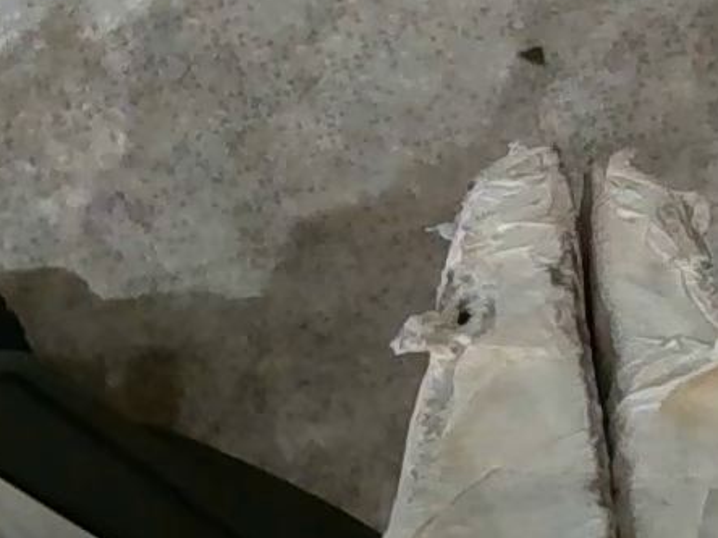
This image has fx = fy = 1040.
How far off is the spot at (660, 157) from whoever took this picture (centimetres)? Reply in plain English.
In this image, the depth of the spot at (660, 157) is roughly 54.1 centimeters.

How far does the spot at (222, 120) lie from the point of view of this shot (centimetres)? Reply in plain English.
Along the camera's viewing axis, the spot at (222, 120) is 58.2 centimeters out.

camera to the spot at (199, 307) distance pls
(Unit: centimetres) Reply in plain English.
From where the picture was taken, the spot at (199, 307) is about 60.9 centimeters away.

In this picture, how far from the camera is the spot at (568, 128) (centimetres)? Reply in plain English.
Relative to the camera, the spot at (568, 128) sits at a depth of 54.7 centimeters.

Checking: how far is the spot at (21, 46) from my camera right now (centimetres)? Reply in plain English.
The distance from the camera to the spot at (21, 46) is 59.3 centimeters.

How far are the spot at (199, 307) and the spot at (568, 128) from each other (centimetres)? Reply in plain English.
The spot at (568, 128) lies at a distance from the spot at (199, 307) of about 23.3 centimeters.

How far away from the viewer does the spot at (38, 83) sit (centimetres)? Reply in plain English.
The spot at (38, 83) is at a depth of 59.6 centimeters.

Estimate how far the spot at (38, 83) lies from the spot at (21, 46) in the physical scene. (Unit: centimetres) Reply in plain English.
distance from the spot at (21, 46) to the spot at (38, 83) is roughly 2.2 centimeters

